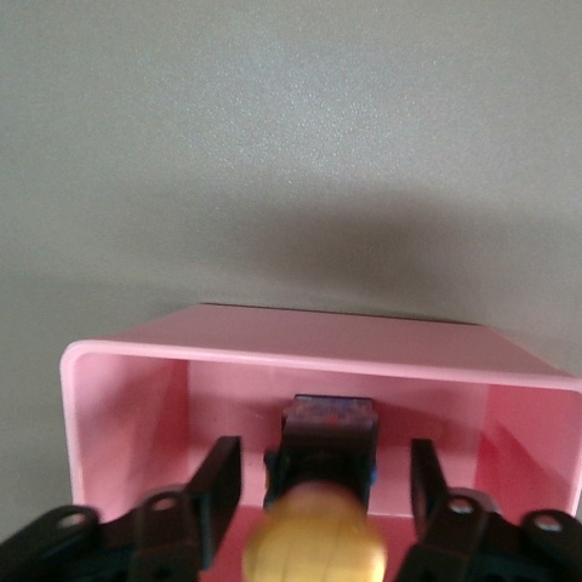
distance from fingertips to the pink box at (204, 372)	6.7 cm
